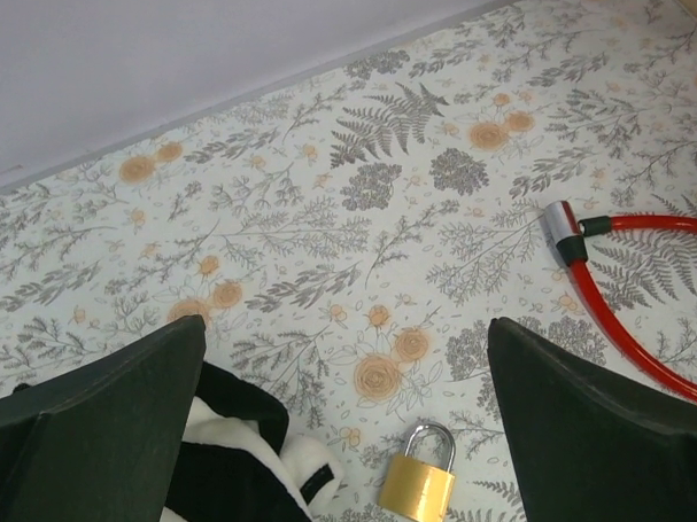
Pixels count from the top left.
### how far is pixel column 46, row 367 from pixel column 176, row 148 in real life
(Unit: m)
roughly 0.264 m

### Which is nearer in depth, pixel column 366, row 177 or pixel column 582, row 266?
pixel column 582, row 266

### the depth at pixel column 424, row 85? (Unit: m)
roughly 0.574 m

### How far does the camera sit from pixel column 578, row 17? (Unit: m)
roughly 0.609 m

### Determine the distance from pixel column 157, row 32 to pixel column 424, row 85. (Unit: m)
roughly 0.295 m

